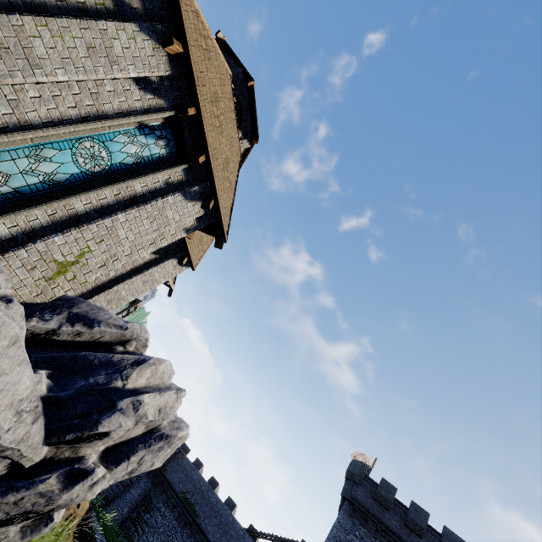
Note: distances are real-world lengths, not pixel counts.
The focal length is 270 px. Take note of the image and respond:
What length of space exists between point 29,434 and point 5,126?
5.90 m

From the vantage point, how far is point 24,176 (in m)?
5.82

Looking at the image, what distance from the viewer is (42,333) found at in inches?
256

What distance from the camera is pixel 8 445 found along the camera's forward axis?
4.68m

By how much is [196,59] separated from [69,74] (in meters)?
3.16

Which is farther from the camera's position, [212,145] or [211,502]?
[211,502]

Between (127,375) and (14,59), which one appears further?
(127,375)

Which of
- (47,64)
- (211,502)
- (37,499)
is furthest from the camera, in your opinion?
(211,502)

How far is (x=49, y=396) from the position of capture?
5.80m

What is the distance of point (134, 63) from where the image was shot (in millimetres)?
6293

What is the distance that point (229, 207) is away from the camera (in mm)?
10305

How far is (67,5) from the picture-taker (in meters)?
5.33

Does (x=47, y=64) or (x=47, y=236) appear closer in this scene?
(x=47, y=64)

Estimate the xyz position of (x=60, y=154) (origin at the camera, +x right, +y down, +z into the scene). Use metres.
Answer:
(-4.77, -2.64, 6.14)

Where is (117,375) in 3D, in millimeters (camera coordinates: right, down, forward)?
(-3966, 2699, 6992)

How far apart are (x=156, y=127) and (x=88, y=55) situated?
6.58 ft

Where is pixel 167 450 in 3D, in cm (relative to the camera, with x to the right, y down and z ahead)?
(-301, 523, 787)

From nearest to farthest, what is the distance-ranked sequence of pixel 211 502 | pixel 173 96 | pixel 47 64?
pixel 47 64
pixel 173 96
pixel 211 502

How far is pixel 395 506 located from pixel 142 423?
1037 inches

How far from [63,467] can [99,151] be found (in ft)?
24.0

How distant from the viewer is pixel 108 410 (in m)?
6.28

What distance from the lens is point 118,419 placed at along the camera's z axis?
6.26 m

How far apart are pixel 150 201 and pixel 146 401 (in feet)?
17.6
